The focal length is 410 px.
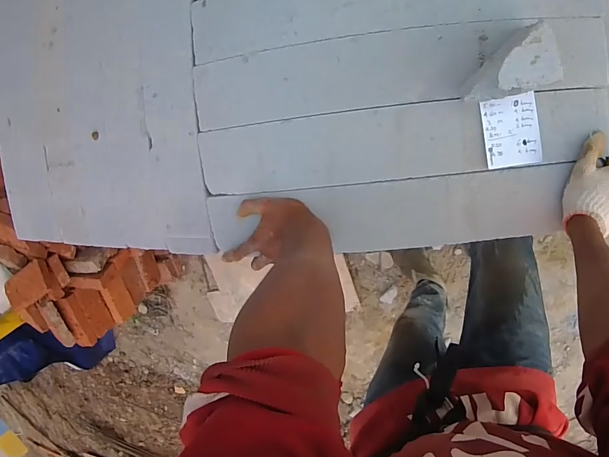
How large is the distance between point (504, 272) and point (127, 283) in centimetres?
139.1

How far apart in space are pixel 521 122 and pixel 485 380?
0.357m

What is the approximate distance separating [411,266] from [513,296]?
0.749m

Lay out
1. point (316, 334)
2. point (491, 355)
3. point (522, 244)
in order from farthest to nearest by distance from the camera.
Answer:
point (522, 244)
point (491, 355)
point (316, 334)

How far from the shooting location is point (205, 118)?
60.2 centimetres

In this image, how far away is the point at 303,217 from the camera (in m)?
0.572

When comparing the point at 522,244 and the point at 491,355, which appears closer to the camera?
the point at 491,355

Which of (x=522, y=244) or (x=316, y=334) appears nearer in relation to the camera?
(x=316, y=334)

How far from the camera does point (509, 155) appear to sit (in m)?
0.483

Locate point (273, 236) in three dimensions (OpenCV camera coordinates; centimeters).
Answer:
(-4.5, 1.2, 58.5)

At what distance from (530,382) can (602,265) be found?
0.710ft

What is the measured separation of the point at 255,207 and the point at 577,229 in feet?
1.445

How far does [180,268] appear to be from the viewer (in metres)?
1.721

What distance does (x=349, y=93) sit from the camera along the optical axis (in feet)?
1.721

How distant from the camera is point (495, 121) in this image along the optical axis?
1.565 ft

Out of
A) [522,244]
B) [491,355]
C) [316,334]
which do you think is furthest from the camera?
[522,244]

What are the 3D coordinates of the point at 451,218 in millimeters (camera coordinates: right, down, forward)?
(199, -11, 535)

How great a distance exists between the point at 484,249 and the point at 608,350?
0.446 meters

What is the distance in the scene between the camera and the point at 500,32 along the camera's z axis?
1.443ft

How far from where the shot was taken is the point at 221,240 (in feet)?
2.160

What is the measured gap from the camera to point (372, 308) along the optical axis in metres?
1.500

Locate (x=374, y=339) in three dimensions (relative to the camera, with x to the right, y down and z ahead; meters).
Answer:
(0.255, 0.438, 1.552)
